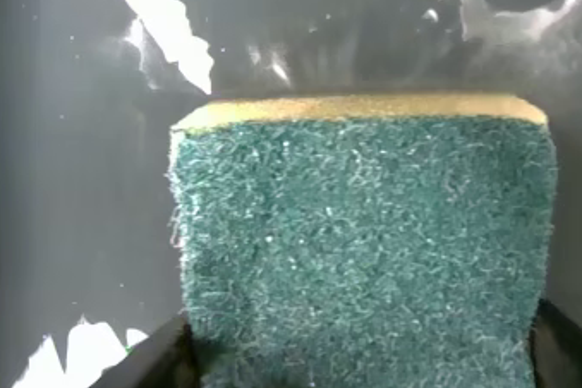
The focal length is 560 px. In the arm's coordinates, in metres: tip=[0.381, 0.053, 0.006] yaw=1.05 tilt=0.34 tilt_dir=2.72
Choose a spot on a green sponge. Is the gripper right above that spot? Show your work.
Green sponge: pixel (366, 201)
Spot straight below the gripper: (367, 330)
Gap right in the picture ≈ 0.000 m
Gap up in the picture ≈ 0.026 m
Picture right, in the arm's axes = (cos(yaw), sin(yaw)) = (cos(1.05), sin(1.05)) = (0.498, 0.867)
Picture up, in the arm's axes = (-sin(yaw), cos(yaw)) = (-0.867, 0.498)
Move = gap right × picture right + gap up × picture up = 0.000 × (0.498, 0.867) + 0.026 × (-0.867, 0.498) = (-0.023, 0.013) m
Goal = tip + move = (0.381, 0.053) + (-0.023, 0.013) = (0.358, 0.066) m
Length of the move = √((-0.023)² + 0.013²) = 0.026 m
Lined up (within 0.02 m)? 0.026 ≥ 0.02, so no
